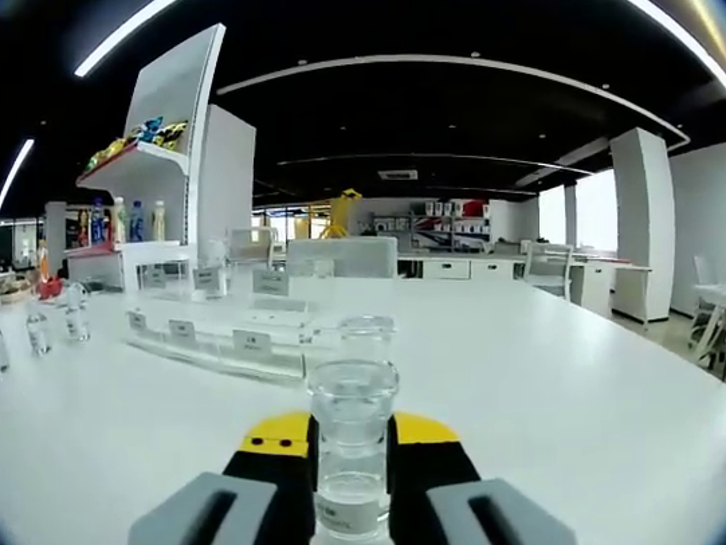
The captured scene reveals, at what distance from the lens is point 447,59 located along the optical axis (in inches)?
82.91

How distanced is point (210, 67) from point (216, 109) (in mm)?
2127

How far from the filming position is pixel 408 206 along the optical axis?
17.654 feet

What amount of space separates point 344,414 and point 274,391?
0.636 ft

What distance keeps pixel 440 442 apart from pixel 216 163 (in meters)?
3.474

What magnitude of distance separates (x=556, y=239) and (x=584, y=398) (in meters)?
5.859

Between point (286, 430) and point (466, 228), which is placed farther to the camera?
point (466, 228)

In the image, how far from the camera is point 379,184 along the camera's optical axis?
17.890 ft

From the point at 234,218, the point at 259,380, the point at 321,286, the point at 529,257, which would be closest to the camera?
the point at 259,380

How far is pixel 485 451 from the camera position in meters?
0.161

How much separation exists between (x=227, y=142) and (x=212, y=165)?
448mm

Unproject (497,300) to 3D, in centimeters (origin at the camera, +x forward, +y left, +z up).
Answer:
(67.4, -34.8, -7.0)

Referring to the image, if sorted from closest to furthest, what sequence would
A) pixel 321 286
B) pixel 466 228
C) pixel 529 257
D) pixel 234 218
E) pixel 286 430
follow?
pixel 286 430 → pixel 321 286 → pixel 529 257 → pixel 234 218 → pixel 466 228

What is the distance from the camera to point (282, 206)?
216.54 inches

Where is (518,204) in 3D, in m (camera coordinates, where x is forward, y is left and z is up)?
(5.098, -3.213, 1.407)

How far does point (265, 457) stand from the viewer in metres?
0.070

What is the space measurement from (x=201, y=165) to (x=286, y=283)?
304.0 centimetres

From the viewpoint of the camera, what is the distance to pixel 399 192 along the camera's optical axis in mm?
5440

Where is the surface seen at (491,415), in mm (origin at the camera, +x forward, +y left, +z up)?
(205, -113, -124)

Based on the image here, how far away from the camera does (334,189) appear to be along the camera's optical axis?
17.830 ft

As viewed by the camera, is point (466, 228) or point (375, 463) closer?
point (375, 463)

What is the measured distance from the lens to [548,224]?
4.854 m

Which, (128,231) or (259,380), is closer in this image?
(259,380)
